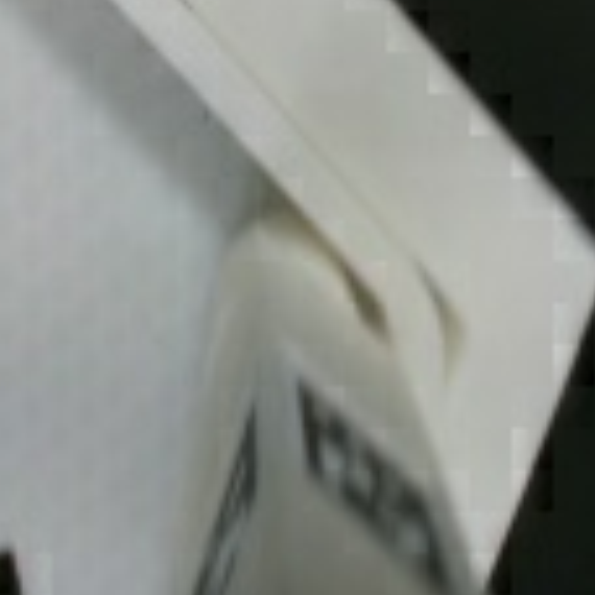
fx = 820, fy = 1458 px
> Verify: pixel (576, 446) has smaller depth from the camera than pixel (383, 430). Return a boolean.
false
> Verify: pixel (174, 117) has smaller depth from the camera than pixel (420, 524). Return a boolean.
false
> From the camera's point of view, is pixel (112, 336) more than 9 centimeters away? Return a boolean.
true
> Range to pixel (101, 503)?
Estimated at 18.8 centimeters.
